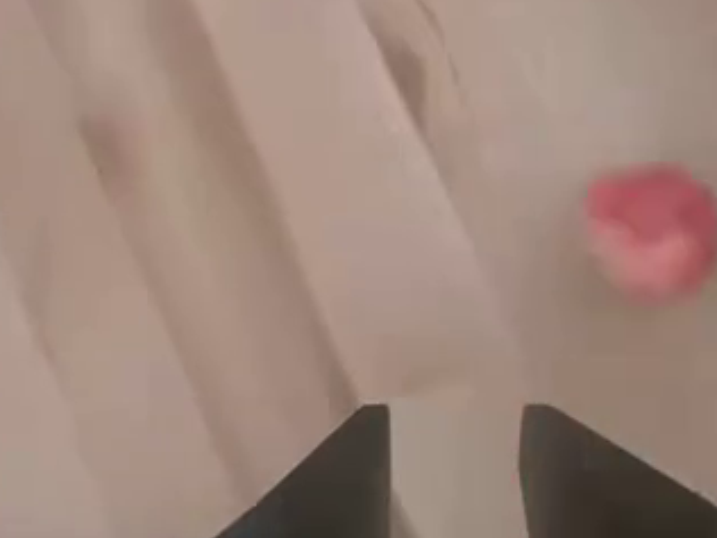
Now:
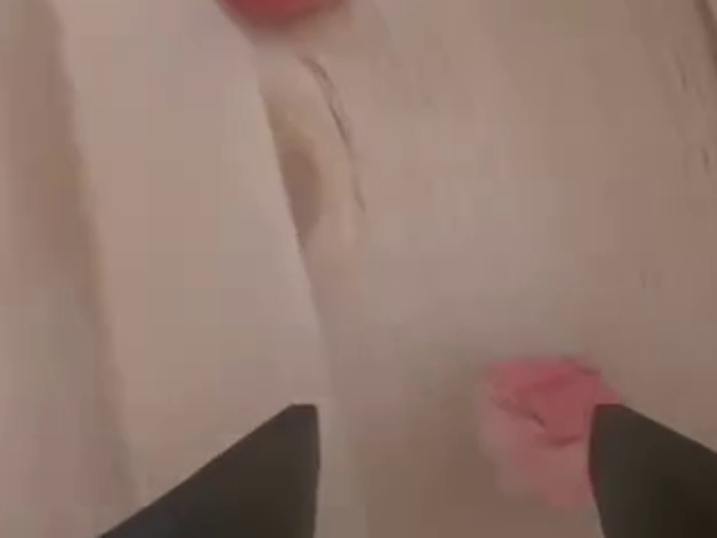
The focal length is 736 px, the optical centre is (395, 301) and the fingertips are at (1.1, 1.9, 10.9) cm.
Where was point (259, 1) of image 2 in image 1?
out of view
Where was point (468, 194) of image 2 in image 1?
[546, 47]
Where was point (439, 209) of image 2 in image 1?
[524, 68]
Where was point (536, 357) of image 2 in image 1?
[627, 175]
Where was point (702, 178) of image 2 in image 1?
out of view
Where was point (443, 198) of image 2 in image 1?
[526, 57]
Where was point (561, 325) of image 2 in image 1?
[647, 140]
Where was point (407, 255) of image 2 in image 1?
[504, 113]
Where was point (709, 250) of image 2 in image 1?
out of view
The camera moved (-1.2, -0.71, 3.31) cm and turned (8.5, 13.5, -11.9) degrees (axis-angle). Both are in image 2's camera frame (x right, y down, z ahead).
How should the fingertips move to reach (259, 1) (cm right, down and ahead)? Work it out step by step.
In image 1: out of view, so can't triangulate
Depth by eye ≈ 14.7 cm
Right of the camera = (x - centre x) × depth / focal length = (259 - 395) × 14.7 / 736 = -2.7 cm
Down from the camera = (y - centre y) × depth / focal length = (1 - 301) × 14.7 / 736 = -6.0 cm
From the fingertips = (right, down, depth) - fingertips = (-2.7, -6.0, 14.7) - (1.1, 1.9, 10.9) = (-3.8, -7.9, 3.8) cm
Would closing now pinch that exact spot? no
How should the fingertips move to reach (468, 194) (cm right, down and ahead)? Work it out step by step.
In image 1: (546, 47)
Lens distortion: small
Corrected for the turn = (546, 47) rotated by (-8.5, -13.5, 11.9) degrees = (404, 185)
Parallax in x = 404 - 468 = -64 px
Pixels from centre = 404 - 395 = 9 px
Depth = (focal length × move right - pixels from centre × move ahead) / parallax = (736 × (-1.2) - 9 × 3.31) / (-64) = (-883.2 - 29.79) / (-64) = -912.99 / (-64) = 14.3 cm
Right of the camera = (x - centre x) × depth / focal length = (468 - 395) × 14.3 / 736 = 1.4 cm
Down from the camera = (y - centre y) × depth / focal length = (194 - 301) × 14.3 / 736 = -2.1 cm
From the fingertips = (right, down, depth) - fingertips = (1.4, -2.1, 14.3) - (1.1, 1.9, 10.9) = (0.3, -4.0, 3.4) cm
Would closing now pinch that exact spot? no
